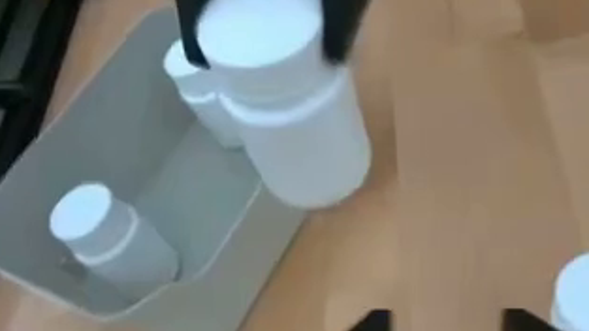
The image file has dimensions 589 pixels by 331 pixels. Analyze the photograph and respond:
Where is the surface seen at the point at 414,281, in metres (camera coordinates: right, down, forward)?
(0.064, 0.062, 0.317)

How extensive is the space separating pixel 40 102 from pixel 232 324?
0.29 meters

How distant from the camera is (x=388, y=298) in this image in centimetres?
31.7

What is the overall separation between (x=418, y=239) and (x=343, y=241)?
0.04 m

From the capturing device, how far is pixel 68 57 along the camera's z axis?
0.56m

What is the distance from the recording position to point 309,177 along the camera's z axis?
0.623 feet

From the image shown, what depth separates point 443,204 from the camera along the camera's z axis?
339mm

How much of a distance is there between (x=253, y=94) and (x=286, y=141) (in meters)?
0.02

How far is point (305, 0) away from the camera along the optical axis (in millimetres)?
170

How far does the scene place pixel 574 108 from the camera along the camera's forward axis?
1.134 ft

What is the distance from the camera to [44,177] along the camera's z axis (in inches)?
14.77

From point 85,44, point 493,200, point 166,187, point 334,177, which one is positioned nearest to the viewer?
point 334,177

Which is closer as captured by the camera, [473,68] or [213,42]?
[213,42]

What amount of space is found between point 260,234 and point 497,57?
0.20 meters

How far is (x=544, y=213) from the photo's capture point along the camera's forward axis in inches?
12.30

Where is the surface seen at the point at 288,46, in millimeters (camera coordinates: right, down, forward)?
(-1, -30, 163)

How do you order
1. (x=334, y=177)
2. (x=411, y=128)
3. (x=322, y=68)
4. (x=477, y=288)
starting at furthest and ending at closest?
(x=411, y=128), (x=477, y=288), (x=334, y=177), (x=322, y=68)

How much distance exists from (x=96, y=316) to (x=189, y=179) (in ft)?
0.49

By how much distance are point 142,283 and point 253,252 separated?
73 mm

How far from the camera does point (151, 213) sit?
415 mm

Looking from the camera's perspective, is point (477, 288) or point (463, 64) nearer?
point (477, 288)

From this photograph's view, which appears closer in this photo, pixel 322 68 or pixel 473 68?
pixel 322 68

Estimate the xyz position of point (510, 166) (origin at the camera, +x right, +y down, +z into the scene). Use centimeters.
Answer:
(12.4, 0.0, 33.8)
